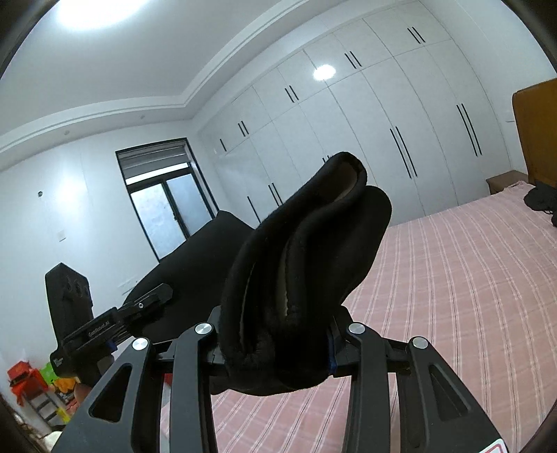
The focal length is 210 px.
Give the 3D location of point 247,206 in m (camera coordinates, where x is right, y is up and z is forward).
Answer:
(-0.502, 0.391, 3.108)

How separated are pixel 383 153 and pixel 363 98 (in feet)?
2.045

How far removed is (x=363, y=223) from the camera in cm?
10.0

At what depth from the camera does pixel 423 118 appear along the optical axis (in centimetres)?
157.2

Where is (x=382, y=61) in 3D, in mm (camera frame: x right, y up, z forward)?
(1024, 1750, 1470)

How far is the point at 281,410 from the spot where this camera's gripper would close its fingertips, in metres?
0.630

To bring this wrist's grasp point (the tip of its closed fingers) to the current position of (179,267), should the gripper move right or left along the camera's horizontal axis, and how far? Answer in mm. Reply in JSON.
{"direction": "left", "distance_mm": 114}

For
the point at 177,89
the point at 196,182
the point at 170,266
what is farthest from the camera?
the point at 196,182

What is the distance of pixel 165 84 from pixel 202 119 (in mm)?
887

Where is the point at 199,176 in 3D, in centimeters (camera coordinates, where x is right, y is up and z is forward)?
(-128.8, 88.1, 310.3)

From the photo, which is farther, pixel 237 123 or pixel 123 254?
pixel 237 123

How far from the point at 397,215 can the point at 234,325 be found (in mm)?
2452

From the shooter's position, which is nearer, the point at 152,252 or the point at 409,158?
the point at 409,158

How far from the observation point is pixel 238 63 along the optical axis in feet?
6.952

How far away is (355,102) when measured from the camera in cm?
182.2

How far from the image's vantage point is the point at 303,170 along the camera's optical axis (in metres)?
2.462

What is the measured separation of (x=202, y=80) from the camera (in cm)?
223.7

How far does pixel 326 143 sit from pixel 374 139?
530mm

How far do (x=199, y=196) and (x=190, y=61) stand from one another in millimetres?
2046

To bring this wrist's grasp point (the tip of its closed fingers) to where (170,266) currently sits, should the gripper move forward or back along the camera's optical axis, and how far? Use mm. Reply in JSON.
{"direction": "forward", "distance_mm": 88}

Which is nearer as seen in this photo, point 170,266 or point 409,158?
point 170,266

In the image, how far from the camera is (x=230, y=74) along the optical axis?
2300mm

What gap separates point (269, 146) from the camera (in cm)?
252.1

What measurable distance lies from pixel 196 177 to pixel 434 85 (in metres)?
3.418

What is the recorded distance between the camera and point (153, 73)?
173.8 centimetres

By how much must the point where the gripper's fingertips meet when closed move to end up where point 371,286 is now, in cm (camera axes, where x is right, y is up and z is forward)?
(42.3, -21.8, 79.8)

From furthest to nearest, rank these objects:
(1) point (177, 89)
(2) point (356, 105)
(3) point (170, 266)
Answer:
(1) point (177, 89), (2) point (356, 105), (3) point (170, 266)
